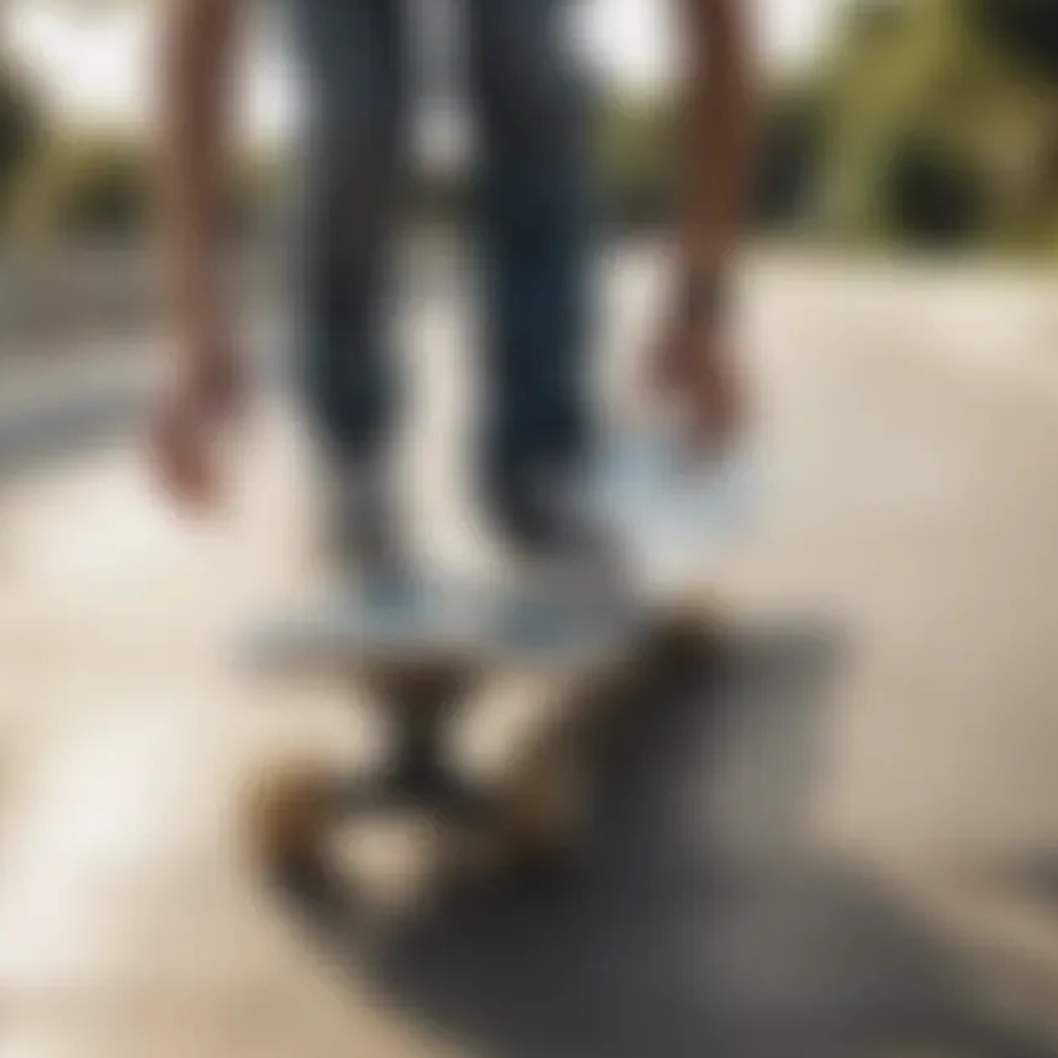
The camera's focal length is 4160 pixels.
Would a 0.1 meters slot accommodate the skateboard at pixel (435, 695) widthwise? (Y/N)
N
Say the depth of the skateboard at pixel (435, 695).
I'd say 2.88 meters.
